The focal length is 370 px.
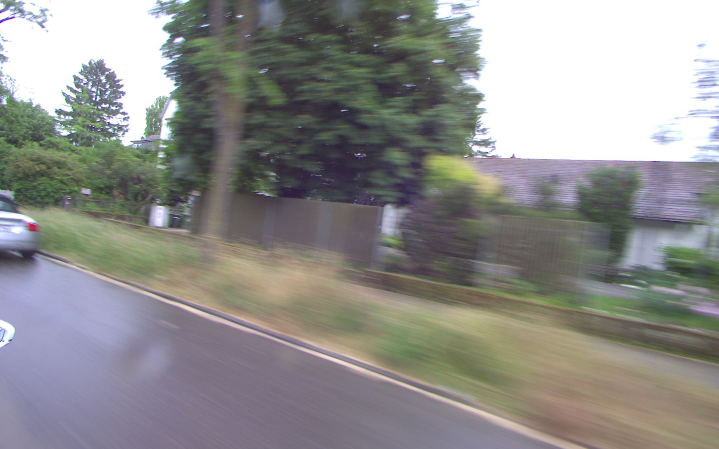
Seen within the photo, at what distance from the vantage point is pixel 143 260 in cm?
762

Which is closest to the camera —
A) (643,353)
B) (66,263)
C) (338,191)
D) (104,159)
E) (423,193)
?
(643,353)

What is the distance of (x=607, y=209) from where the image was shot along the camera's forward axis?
16691 mm

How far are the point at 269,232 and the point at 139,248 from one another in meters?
4.05

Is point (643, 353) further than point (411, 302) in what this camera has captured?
No

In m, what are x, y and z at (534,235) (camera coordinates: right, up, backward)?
(3.83, -0.02, -8.17)

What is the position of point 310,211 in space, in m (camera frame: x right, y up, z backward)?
(-1.46, 0.65, -10.67)

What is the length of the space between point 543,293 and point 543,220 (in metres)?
1.57

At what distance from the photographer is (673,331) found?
6156 mm

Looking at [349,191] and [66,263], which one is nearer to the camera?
[66,263]

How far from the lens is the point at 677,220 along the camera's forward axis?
1658cm

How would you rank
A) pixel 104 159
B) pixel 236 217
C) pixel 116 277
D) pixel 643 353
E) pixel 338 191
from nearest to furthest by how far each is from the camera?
pixel 643 353 < pixel 116 277 < pixel 338 191 < pixel 236 217 < pixel 104 159

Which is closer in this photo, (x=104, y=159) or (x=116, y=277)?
(x=116, y=277)

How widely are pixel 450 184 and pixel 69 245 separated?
9829 millimetres

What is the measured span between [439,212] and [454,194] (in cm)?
51

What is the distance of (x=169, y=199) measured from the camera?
27736 millimetres

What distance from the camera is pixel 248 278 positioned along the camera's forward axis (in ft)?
20.4

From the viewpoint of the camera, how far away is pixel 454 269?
8422 millimetres

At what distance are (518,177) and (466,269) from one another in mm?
18237

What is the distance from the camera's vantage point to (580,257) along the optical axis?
7275 millimetres

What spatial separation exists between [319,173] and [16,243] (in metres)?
7.28

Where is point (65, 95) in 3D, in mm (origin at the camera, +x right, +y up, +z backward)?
(-44734, 20248, -55890)

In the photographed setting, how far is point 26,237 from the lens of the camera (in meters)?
7.35
